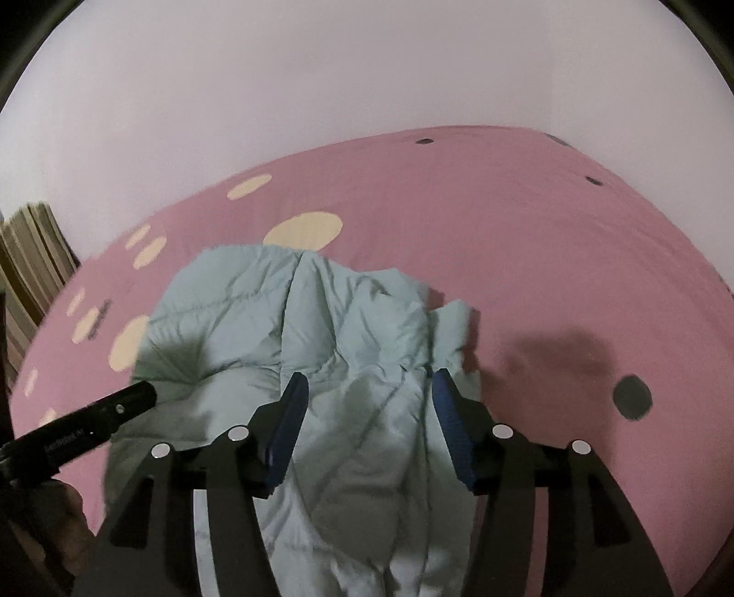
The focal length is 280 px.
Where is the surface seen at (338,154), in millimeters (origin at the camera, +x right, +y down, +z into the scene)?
(-63, -300, 501)

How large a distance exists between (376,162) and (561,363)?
413mm

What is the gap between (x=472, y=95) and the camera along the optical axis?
0.478m

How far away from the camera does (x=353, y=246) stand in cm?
29.5

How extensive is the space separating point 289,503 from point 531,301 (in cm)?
22.2

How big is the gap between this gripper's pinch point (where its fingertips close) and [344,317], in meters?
0.078

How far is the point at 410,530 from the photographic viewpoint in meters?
0.112

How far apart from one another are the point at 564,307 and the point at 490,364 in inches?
3.42

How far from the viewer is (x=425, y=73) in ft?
1.461

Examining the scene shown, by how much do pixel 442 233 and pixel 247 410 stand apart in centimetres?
24.1

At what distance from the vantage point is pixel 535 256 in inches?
9.33

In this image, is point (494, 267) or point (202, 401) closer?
point (202, 401)

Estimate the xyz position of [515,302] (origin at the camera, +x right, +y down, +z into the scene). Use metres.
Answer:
(0.117, -0.004, 0.209)

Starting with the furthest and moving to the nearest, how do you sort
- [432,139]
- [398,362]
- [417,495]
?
[432,139]
[398,362]
[417,495]

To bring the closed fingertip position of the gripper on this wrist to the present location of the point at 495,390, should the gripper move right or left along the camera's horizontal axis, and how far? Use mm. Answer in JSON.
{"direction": "right", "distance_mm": 80}

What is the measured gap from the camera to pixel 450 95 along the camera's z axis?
482mm

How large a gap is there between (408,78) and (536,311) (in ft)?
1.815

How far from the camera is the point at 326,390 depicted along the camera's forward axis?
0.174 m

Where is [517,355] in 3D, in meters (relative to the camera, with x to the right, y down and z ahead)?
(0.103, 0.033, 0.179)

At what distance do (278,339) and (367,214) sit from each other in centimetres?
20.0

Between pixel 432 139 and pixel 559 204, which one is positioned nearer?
pixel 559 204

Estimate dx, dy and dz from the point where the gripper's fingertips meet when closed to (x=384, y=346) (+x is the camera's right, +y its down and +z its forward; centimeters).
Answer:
(0.8, -1.2, 5.3)

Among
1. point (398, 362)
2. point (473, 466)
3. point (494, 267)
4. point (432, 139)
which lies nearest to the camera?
point (473, 466)

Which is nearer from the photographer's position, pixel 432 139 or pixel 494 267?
pixel 494 267

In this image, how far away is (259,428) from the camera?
0.076 meters

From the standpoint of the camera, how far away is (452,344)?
0.174 meters

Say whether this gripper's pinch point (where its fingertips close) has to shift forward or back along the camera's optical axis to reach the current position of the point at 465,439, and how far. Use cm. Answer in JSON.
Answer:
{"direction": "back", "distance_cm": 5.6}
